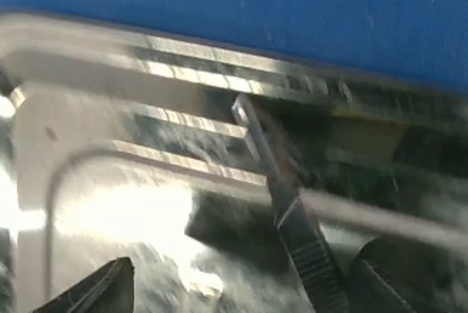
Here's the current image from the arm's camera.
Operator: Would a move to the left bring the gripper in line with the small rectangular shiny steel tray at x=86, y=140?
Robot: yep
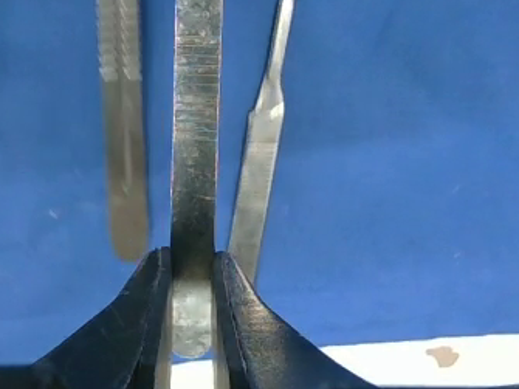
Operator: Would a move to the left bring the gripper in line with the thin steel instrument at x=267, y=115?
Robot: nope
